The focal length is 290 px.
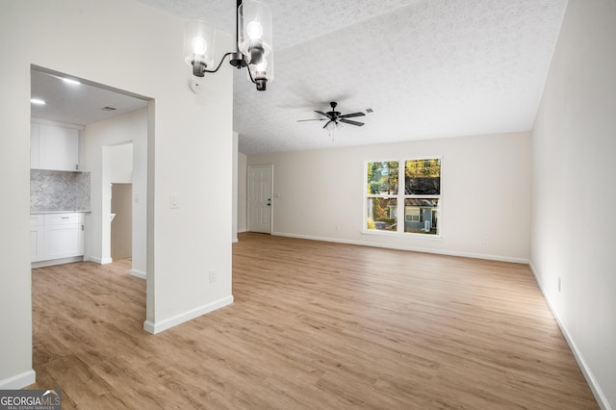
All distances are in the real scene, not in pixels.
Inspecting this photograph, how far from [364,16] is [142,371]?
3404 mm

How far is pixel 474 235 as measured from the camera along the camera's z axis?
222 inches

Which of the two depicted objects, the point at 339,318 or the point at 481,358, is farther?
the point at 339,318

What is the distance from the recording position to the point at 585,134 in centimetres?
203

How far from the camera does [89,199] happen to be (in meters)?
5.03

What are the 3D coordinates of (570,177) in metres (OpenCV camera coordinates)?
(2.19, -0.23, 2.40)

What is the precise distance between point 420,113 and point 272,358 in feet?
14.8

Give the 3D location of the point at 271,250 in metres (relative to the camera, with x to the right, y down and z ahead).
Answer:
(-0.78, 0.99, 6.22)

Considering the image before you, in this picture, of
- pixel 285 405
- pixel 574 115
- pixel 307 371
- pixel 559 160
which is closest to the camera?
pixel 285 405

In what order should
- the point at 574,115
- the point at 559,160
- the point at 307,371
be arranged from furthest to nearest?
1. the point at 559,160
2. the point at 574,115
3. the point at 307,371

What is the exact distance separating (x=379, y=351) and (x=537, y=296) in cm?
255

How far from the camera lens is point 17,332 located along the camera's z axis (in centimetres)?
174

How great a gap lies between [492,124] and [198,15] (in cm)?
492

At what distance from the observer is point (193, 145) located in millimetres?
2721

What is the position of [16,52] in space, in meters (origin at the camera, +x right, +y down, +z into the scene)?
(-1.71, -0.90, 1.69)

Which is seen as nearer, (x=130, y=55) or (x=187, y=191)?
(x=130, y=55)

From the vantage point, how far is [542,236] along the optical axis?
3.78 meters

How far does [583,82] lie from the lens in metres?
2.07

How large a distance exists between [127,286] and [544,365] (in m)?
4.35

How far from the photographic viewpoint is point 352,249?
6387mm

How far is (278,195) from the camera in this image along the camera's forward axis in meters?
8.45

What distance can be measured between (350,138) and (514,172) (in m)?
3.24

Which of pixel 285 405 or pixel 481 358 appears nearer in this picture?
pixel 285 405
